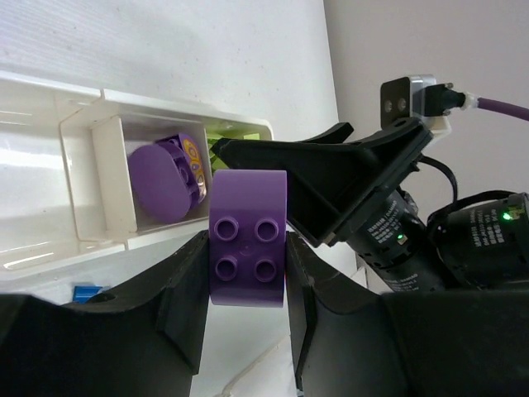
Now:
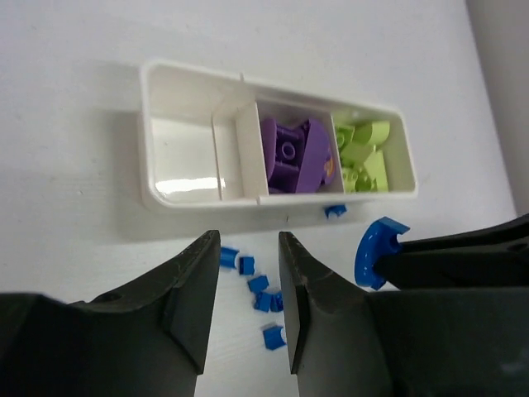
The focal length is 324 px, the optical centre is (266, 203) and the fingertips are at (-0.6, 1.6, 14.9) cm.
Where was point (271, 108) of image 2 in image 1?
[137, 118]
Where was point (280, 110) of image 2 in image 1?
[148, 120]
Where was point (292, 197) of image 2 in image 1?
[164, 232]
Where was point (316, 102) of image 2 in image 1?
[188, 116]
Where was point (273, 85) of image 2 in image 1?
[141, 103]
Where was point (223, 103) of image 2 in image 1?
[76, 114]
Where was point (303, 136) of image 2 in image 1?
[174, 153]
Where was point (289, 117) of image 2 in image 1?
[157, 125]
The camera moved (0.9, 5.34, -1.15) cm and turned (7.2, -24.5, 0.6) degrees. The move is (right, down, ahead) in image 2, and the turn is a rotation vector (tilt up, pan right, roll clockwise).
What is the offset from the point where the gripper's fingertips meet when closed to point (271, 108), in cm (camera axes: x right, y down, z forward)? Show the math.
Same point in image 1: (137, 118)
Lens distortion: small
Corrected for the turn = (137, 118) rotated by (-7.2, 24.5, -0.6) degrees = (283, 166)
Parallax in y = 166 - 108 = 58 px
Pixels from centre = 166 - 203 = -37 px
Depth = (focal length × move down - pixels from centre × move ahead) / parallax = (324 × 5.34 - (-37) × (-1.15)) / 58 = (1730.16 - 42.55) / 58 = 1687.61 / 58 = 29.1 cm
Right of the camera = (x - centre x) × depth / focal length = (271 - 266) × 29.1 / 324 = 0.4 cm
Down from the camera = (y - centre y) × depth / focal length = (108 - 203) × 29.1 / 324 = -8.5 cm
From the fingertips = (right, down, depth) - fingertips = (0.4, -8.5, 29.1) - (-0.6, 1.6, 14.9) = (1.0, -10.1, 14.2) cm
Is that point where the fingertips would close? no
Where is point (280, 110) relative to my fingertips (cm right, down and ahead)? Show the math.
Same point in image 1: (148, 120)
Lens distortion: small
Corrected for the turn = (148, 120) rotated by (-7.2, 24.5, -0.6) degrees = (292, 167)
Parallax in y = 167 - 110 = 57 px
Pixels from centre = 167 - 203 = -36 px
Depth = (focal length × move down - pixels from centre × move ahead) / parallax = (324 × 5.34 - (-36) × (-1.15)) / 57 = (1730.16 - 41.4) / 57 = 1688.76 / 57 = 29.6 cm
Right of the camera = (x - centre x) × depth / focal length = (280 - 266) × 29.6 / 324 = 1.3 cm
Down from the camera = (y - centre y) × depth / focal length = (110 - 203) × 29.6 / 324 = -8.5 cm
From the fingertips = (right, down, depth) - fingertips = (1.3, -8.5, 29.6) - (-0.6, 1.6, 14.9) = (1.9, -10.1, 14.7) cm
Is that point where the fingertips would close? no
